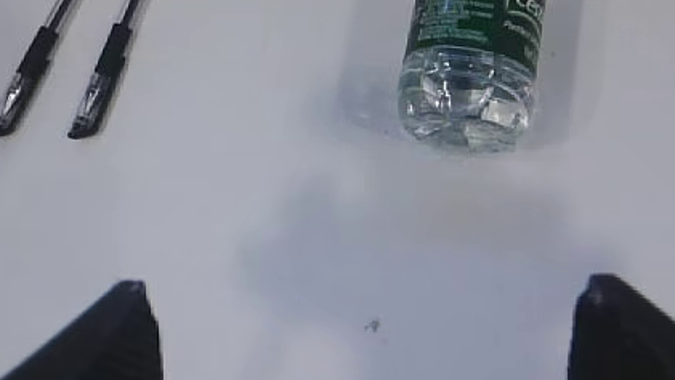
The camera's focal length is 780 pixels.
- forward reach from the gripper tips to the pens: 342 millimeters.
- fingertip distance (the bottle): 237 millimeters.
- the pens L/R of the jaws: Left.
